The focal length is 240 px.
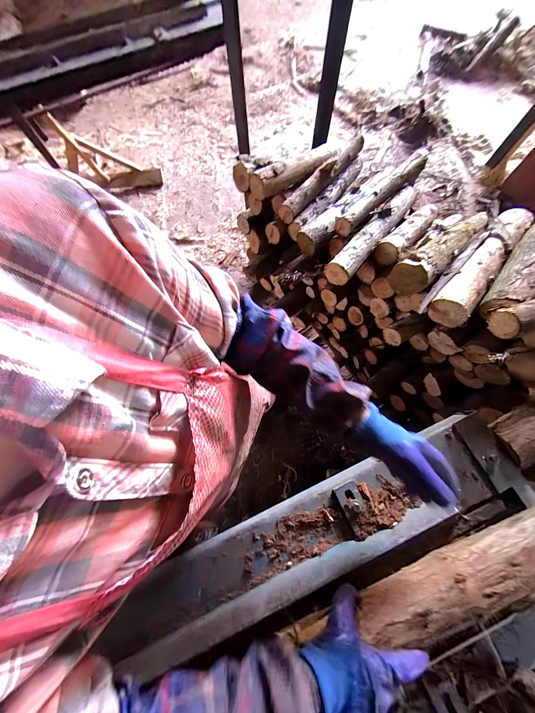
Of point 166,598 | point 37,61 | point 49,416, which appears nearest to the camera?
point 49,416

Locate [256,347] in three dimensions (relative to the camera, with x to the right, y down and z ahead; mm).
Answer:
(-15, -13, 324)

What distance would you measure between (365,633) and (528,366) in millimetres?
598

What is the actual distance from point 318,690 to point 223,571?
0.19 m

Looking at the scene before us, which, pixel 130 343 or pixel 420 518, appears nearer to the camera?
pixel 130 343

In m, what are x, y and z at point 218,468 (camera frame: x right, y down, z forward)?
(-0.057, 0.129, 0.281)

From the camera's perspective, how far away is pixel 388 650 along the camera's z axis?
316mm

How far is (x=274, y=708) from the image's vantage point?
0.25m

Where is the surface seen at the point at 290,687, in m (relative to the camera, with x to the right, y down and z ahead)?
(0.024, 0.358, 0.263)

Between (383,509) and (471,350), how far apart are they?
19.25 inches

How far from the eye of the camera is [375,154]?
207.2 cm

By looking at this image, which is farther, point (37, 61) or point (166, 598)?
point (37, 61)

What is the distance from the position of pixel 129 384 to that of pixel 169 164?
2.84 m

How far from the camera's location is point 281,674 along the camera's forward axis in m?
0.28

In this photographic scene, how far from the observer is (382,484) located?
442 mm

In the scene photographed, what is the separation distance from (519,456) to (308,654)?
0.47 metres

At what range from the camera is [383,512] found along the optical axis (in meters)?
0.42

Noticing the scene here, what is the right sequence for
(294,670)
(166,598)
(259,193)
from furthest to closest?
1. (259,193)
2. (166,598)
3. (294,670)

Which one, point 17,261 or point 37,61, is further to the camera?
point 37,61

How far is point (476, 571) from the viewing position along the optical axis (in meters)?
0.34

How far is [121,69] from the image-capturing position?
123.2 cm

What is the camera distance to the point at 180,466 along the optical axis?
0.779ft

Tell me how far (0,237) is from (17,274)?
0.02 m
